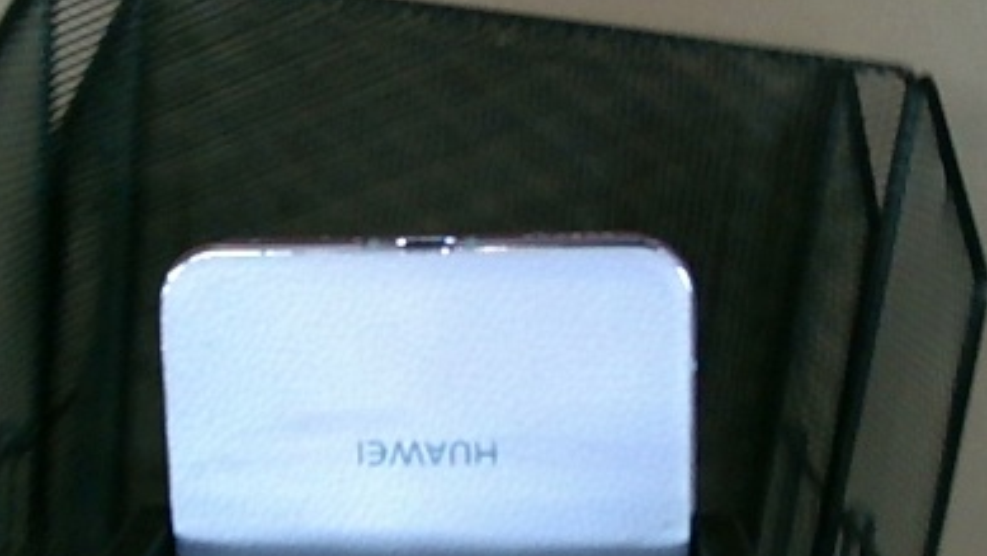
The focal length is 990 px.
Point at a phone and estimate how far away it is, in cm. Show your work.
Pixel: (432, 468)
Endpoints: (171, 517), (693, 517)
Apparent span = 693 - 171 = 522 px
Actual span ≈ 7.4 cm
Distance = focal length * actual span / apparent span = 990 * 7.4 / 522 = 14.0 cm
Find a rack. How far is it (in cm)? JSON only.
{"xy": [457, 140], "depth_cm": 33.9}
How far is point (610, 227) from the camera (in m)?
0.346
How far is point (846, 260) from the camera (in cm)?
32.8
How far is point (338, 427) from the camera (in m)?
0.137
